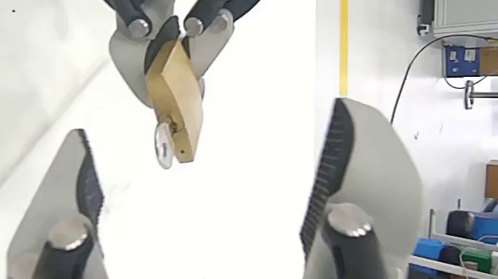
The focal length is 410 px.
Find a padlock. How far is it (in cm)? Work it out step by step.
Pixel: (176, 99)
Edge pixels: (157, 51), (197, 142)
Size in the image = √((197 − 157)² + (142 − 51)²) = 99 px
True size ≈ 4.4 cm
Depth = focal length × true size ÷ size in the image = 410 × 4.4 ÷ 99 = 18.2 cm
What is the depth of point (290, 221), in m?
0.49
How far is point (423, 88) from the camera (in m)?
3.06
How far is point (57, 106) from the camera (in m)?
0.28
